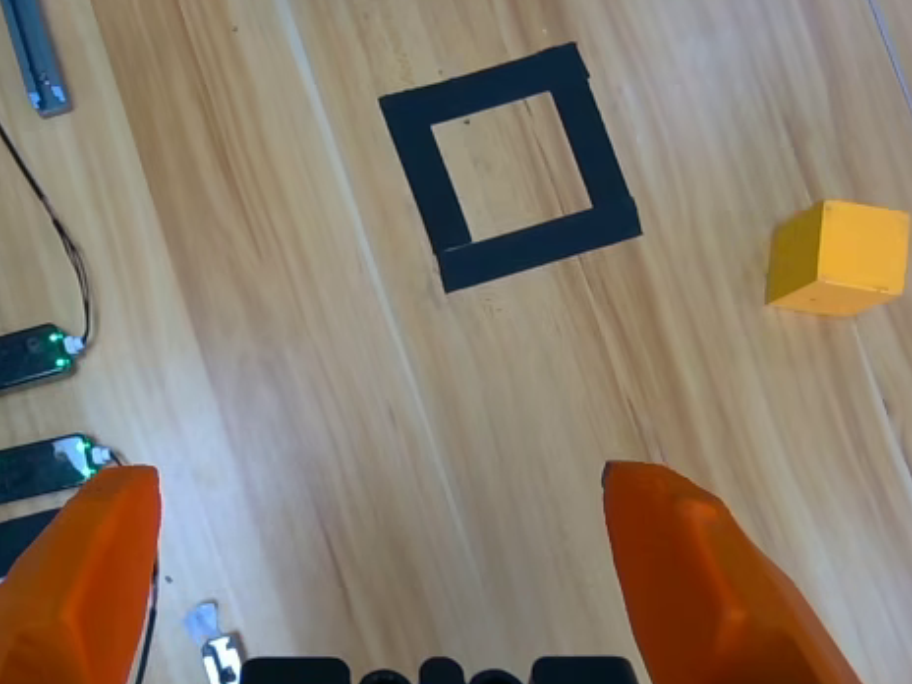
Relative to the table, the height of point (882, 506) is 0 cm.
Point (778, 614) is 26 cm above the table.
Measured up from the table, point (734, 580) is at 26 cm.
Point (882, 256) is 4 cm above the table.
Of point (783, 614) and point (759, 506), point (759, 506) is lower.
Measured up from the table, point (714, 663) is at 26 cm.
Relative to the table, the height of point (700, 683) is 25 cm.
